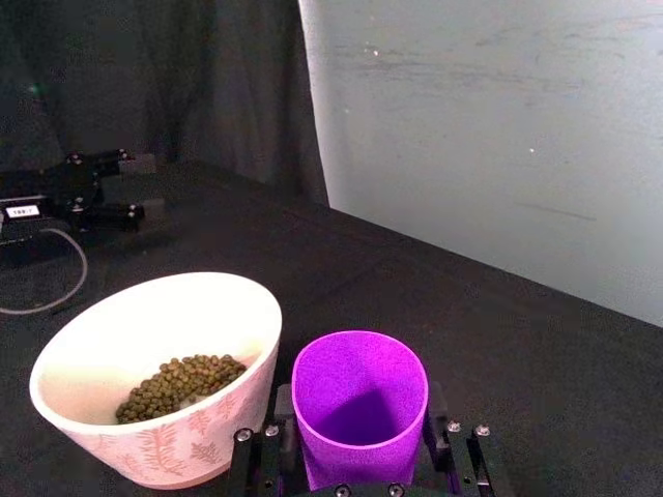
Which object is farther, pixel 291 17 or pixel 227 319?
pixel 291 17

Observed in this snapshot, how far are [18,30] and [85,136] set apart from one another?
6.90 inches

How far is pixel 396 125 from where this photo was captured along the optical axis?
79.8 cm

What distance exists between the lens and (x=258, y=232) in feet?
1.717

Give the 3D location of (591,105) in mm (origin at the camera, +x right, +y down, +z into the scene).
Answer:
(352, -196, 547)

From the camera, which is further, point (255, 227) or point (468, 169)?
point (468, 169)

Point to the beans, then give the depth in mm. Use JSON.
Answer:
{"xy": [182, 381], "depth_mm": 277}

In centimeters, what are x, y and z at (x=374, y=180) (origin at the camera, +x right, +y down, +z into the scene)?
(9.6, -15.1, 89.8)

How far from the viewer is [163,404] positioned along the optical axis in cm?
26.1

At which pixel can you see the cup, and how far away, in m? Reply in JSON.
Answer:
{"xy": [359, 400], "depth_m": 0.173}

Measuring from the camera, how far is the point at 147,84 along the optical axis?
76.9 centimetres

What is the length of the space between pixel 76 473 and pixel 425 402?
0.755 feet

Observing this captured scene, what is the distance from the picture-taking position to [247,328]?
0.281 metres

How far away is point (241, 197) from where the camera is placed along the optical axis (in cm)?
63.6

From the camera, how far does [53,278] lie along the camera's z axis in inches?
17.87

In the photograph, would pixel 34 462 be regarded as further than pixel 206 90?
No

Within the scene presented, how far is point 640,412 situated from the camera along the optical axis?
0.262 m

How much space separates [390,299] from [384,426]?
0.701 ft

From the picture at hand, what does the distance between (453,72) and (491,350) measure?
0.518 meters
